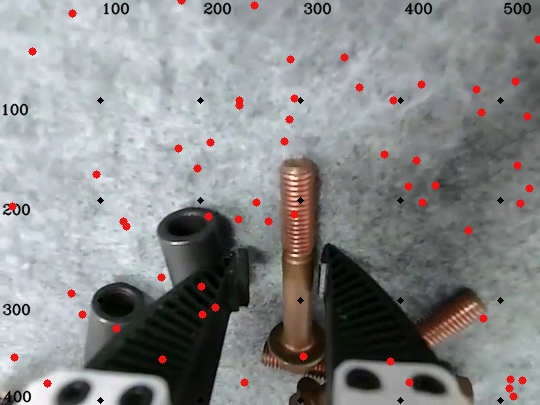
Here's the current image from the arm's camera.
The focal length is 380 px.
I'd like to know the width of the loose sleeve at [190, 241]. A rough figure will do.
2 cm

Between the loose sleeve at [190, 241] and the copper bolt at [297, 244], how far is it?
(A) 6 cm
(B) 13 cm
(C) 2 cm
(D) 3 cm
(D) 3 cm

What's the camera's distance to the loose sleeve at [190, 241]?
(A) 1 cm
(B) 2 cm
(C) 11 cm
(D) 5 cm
(C) 11 cm

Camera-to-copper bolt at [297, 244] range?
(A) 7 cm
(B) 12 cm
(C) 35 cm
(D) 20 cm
(B) 12 cm

